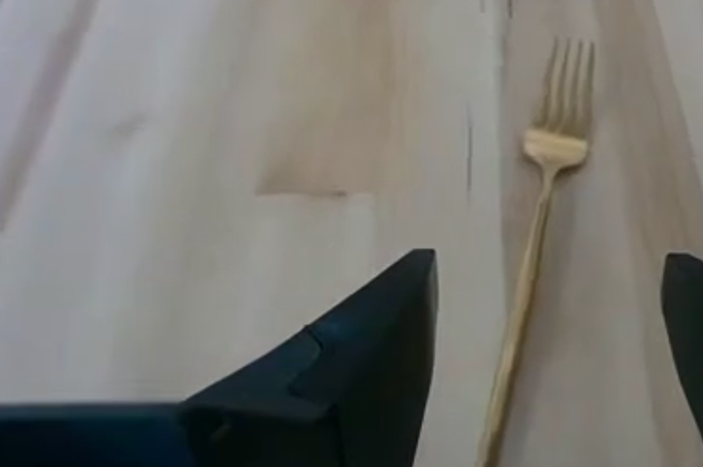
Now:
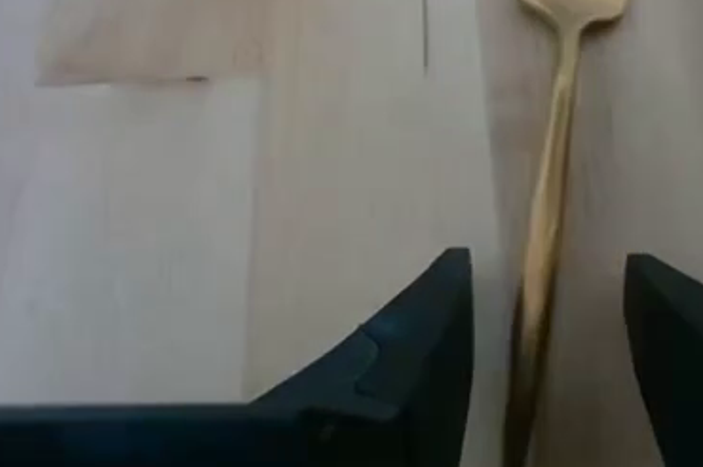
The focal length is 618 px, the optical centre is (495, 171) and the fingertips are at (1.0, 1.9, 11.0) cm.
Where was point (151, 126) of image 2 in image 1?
[315, 219]
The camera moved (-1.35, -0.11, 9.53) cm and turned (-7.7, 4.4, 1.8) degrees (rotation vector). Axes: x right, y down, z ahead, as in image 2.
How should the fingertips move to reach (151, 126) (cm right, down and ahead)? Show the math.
In image 1: (315, 219)
Lens distortion: small
Corrected for the turn = (315, 219) rotated by (7.7, -4.4, -1.8) degrees = (263, 142)
Disparity in x = 263 - 151 = 112 px
Pixels from centre = 263 - 495 = -232 px
Depth = (focal length * move right - pixels from centre * move ahead) / disparity = (618 * (-1.35) - (-232) * 9.53) / 112 = (-834.3 - (-2210.96)) / 112 = 1376.66 / 112 = 12.3 cm
Right of the camera = (x - centre x) * depth / focal length = (151 - 495) * 12.3 / 618 = -6.8 cm
Down from the camera = (y - centre y) * depth / focal length = (126 - 171) * 12.3 / 618 = -0.9 cm
Offset = (right, down, depth) - fingertips = (-6.8, -0.9, 12.3) - (1.0, 1.9, 11.0) = (-7.8, -2.8, 1.3) cm
Between the fingers? no
